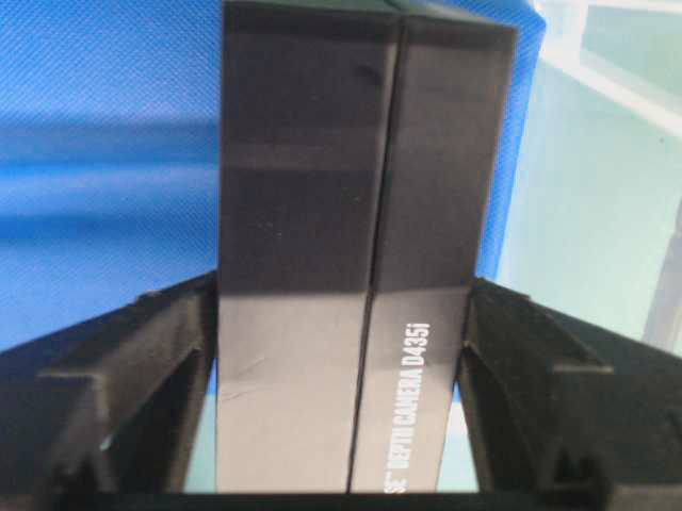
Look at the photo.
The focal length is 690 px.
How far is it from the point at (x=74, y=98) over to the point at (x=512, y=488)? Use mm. Close to 157 millimetres.
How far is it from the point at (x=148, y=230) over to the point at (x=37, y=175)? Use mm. Close to 36 millimetres.
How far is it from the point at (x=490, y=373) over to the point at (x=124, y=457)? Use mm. Close to 67 millimetres.
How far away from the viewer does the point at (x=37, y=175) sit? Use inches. It's 8.1 inches away.
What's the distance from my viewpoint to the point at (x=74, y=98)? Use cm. That's 19.7 centimetres.
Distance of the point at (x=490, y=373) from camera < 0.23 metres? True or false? True
